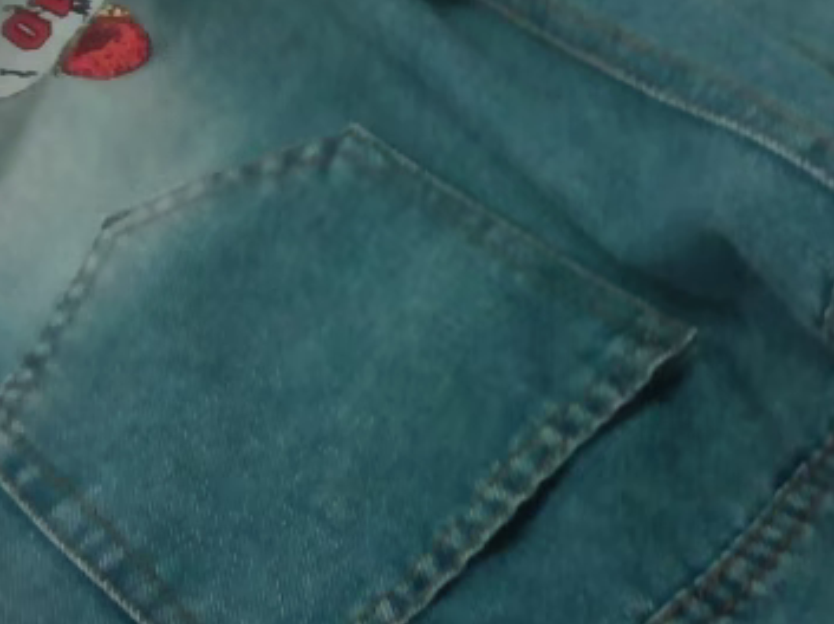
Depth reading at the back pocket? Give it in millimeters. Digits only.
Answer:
309
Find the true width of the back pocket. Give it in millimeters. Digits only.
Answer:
117
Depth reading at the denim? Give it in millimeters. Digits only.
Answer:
282
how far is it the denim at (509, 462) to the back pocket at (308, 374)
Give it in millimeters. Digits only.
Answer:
53
